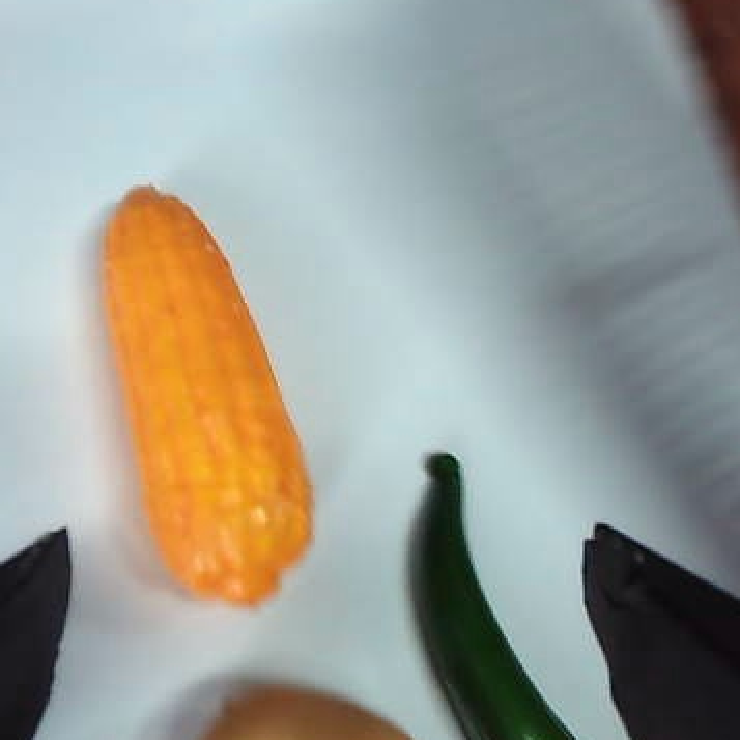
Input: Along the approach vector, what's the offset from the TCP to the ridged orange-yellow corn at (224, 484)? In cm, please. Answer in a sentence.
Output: The approach-axis offset between the TCP and the ridged orange-yellow corn at (224, 484) is 11.5 centimeters.
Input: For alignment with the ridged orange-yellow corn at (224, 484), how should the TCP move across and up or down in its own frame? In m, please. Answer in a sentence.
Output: The alignment correction needed for the ridged orange-yellow corn at (224, 484) in the gripper's own frame is 0.029 meters to the left and 0.047 meters down.
